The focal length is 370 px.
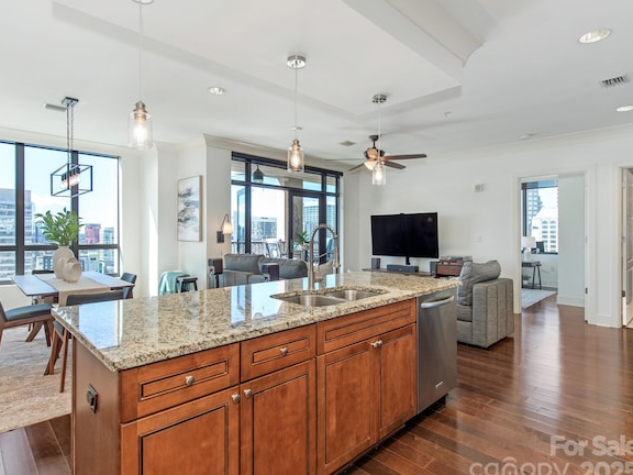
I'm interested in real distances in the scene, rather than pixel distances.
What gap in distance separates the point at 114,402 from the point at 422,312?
6.29 ft

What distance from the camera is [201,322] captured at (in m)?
1.59

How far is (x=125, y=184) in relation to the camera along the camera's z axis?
656 centimetres

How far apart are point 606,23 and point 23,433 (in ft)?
15.8

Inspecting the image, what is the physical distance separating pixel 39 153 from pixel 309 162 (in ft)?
14.9

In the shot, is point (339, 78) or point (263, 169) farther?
point (263, 169)

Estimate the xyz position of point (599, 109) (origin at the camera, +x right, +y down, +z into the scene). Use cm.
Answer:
(333, -151, 435)

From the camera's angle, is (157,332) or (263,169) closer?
(157,332)

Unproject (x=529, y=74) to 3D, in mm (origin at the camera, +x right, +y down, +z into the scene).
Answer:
(1939, -1490, 3363)

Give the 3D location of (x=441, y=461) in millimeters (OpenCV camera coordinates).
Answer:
(712, 1278, 2107)

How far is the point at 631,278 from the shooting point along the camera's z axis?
18.4ft

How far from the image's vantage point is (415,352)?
2.45 m

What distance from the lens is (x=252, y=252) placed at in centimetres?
662

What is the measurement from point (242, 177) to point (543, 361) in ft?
16.6

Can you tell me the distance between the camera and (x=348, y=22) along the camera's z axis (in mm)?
2198

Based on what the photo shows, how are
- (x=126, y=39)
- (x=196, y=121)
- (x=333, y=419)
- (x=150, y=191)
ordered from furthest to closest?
(x=150, y=191) → (x=196, y=121) → (x=126, y=39) → (x=333, y=419)

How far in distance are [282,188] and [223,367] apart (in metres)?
5.95

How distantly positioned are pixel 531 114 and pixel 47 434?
565 centimetres

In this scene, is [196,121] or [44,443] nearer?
[44,443]

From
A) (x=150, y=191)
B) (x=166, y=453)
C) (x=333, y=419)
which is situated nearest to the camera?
(x=166, y=453)

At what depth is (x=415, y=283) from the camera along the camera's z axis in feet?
9.31

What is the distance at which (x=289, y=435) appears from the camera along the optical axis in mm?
1653

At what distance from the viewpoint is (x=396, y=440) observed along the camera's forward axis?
2321 mm
